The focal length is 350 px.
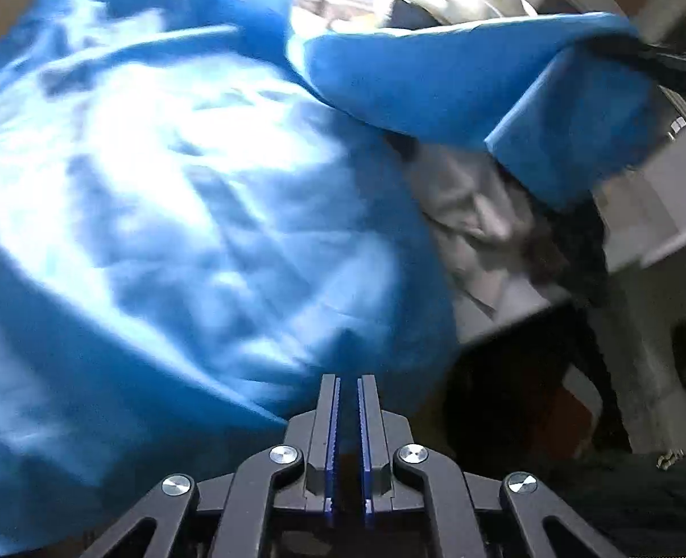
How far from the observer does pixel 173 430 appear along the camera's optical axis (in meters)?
0.193

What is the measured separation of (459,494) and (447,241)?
309 mm

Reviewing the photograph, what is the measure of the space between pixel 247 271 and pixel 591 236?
46.8 centimetres

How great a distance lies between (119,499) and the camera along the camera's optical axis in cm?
17.1

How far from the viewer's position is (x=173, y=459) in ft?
0.635

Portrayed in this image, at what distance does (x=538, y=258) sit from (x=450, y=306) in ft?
0.498

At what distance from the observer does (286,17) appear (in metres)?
0.339

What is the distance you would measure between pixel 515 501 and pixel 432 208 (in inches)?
12.68

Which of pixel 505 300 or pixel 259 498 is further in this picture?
pixel 505 300

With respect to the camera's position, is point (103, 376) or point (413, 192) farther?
point (413, 192)

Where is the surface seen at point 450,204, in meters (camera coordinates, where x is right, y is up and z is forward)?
(0.111, 0.078, 0.349)

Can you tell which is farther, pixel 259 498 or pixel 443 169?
pixel 443 169

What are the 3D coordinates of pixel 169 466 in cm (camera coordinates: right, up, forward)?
(-11.9, -12.5, 19.2)

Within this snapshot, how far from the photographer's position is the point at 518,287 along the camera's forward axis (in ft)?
1.179

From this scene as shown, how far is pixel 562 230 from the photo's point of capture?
0.395 metres

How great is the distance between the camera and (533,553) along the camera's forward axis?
0.043 metres

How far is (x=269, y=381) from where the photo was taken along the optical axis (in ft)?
0.736
